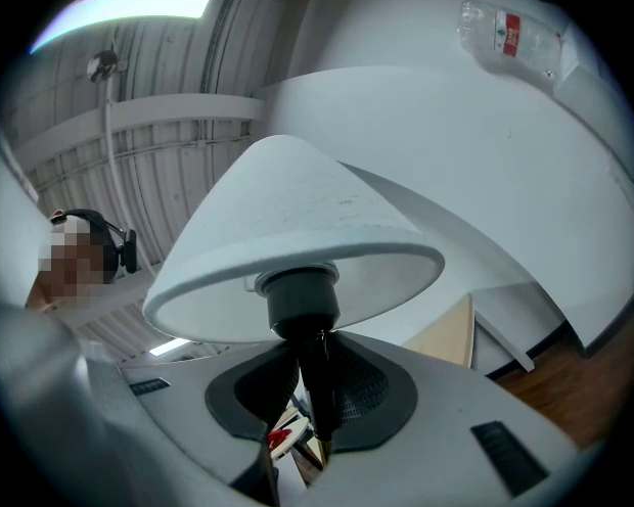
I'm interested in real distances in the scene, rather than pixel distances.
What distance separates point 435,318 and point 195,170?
2566 millimetres

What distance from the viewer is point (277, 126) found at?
107.9cm

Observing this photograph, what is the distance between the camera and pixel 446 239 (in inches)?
29.35

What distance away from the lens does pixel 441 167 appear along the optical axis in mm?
480

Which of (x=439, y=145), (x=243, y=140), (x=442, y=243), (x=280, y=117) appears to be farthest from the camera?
(x=243, y=140)

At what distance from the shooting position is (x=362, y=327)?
146.9cm

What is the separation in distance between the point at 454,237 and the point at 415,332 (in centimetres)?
79.1

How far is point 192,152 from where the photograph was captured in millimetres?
1168

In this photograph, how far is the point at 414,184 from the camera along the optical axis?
0.584 metres

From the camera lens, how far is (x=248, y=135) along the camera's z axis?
1.430 m

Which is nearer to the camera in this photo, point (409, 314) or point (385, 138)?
point (385, 138)

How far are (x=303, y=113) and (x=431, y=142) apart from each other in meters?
0.857

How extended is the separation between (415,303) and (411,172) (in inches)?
34.69

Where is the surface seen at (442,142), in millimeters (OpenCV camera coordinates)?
(500, -446, 441)

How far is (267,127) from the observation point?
3.863 ft

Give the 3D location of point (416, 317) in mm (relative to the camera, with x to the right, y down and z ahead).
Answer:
(758, 481, 1005)

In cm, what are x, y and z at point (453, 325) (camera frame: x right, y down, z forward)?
(73.1, 38.1, 62.0)

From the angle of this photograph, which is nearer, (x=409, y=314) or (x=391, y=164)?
(x=391, y=164)

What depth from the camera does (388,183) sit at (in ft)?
2.953

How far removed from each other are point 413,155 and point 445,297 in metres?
0.870

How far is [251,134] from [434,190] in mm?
1859

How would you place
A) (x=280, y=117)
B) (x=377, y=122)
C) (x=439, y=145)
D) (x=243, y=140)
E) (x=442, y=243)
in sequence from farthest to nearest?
(x=243, y=140), (x=280, y=117), (x=442, y=243), (x=377, y=122), (x=439, y=145)

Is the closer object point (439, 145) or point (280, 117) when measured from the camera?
point (439, 145)
